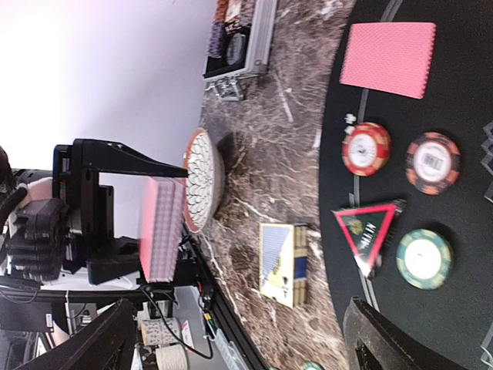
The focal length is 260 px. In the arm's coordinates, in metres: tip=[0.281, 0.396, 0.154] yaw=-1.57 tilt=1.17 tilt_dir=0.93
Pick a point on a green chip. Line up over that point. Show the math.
Green chip: at (424, 252)
Going straight down, the gripper lands at: (405, 270)
Error right in the picture ≈ 0.014 m
Error up in the picture ≈ 0.013 m
Picture right, in the arm's axes = (cos(yaw), sin(yaw)) = (cos(-1.57), sin(-1.57)) = (0.001, -1.000)
Picture up, in the arm's axes = (-sin(yaw), cos(yaw)) = (1.000, 0.001)
Move = error right × picture right + error up × picture up = 0.014 × (0.001, -1.000) + 0.013 × (1.000, 0.001) = (0.013, -0.014) m
Goal = tip + move = (0.281, 0.396) + (0.013, -0.014) = (0.294, 0.382) m
Length of the move = √(0.013² + (-0.014)²) = 0.019 m
Lined up already (within 0.02 m)? 0.019 < 0.02, so yes
